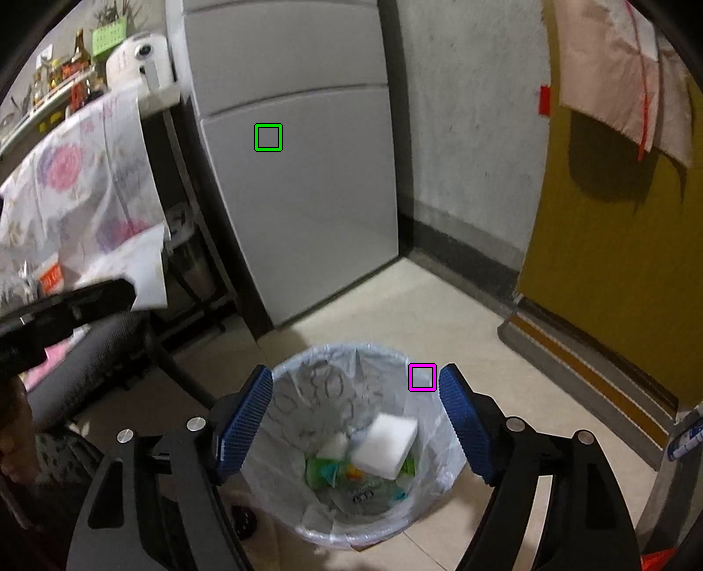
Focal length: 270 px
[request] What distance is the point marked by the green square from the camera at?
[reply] 48.1 centimeters
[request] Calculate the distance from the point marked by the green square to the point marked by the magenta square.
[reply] 54.1 centimeters
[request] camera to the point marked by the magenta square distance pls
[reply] 33.0 centimeters
